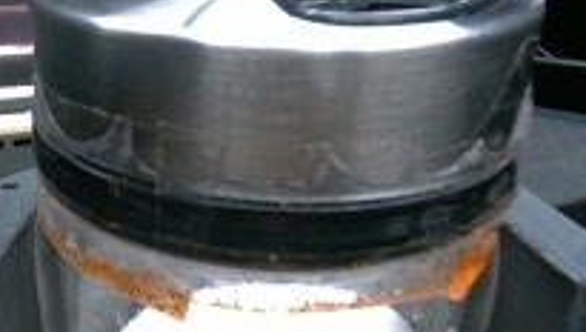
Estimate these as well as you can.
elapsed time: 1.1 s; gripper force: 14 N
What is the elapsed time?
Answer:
1.1 s
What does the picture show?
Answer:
A close-up of a clear container with a silver metal lid, a black band below it, and orange-brown residue and something white lower down.
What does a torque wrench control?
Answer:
How tightly a fastener is turned
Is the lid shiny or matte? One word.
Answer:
Shiny
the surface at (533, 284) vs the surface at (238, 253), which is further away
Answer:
the surface at (533, 284)
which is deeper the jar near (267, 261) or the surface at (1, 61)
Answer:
the surface at (1, 61)
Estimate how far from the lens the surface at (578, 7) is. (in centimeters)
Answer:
139.4 centimetres
